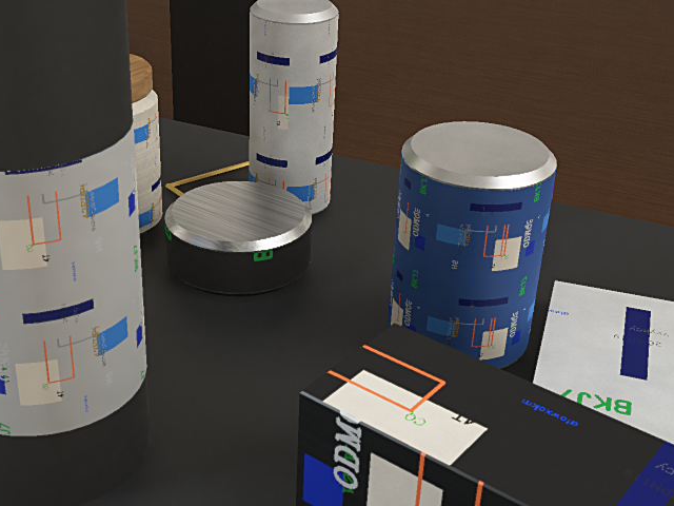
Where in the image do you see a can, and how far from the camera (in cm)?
[471,236], 48.3 cm

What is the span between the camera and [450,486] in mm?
362

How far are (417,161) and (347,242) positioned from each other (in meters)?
0.161

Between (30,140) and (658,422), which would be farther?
(658,422)

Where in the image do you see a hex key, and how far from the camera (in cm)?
(203, 176), 71.0 cm

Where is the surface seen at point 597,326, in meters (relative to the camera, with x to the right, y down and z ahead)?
(0.135, 0.038, 0.542)

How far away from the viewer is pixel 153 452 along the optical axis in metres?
0.463

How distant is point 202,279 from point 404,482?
0.233 m

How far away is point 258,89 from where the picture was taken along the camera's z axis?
62.7cm

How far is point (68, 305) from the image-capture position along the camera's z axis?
386mm

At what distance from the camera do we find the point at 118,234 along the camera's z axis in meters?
0.392

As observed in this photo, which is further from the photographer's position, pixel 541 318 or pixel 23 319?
pixel 541 318

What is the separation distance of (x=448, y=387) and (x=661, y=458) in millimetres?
80

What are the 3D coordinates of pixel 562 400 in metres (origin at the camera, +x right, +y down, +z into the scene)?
(0.085, 0.055, 0.395)

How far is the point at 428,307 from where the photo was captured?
1.671ft

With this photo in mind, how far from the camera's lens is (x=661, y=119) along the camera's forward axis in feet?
8.868

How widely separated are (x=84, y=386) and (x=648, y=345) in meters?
0.284

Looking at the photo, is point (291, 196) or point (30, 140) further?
point (291, 196)

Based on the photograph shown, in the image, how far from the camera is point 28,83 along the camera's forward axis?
0.340 m
